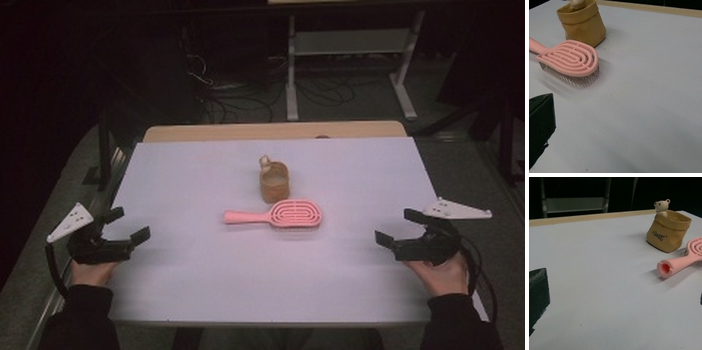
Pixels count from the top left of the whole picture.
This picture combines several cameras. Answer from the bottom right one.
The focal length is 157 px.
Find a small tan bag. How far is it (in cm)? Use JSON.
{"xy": [669, 230], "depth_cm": 33.5}
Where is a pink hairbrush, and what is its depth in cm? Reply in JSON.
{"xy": [694, 255], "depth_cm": 31.6}
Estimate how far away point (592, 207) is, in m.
1.926
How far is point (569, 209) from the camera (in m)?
1.772
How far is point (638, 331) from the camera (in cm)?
19.0
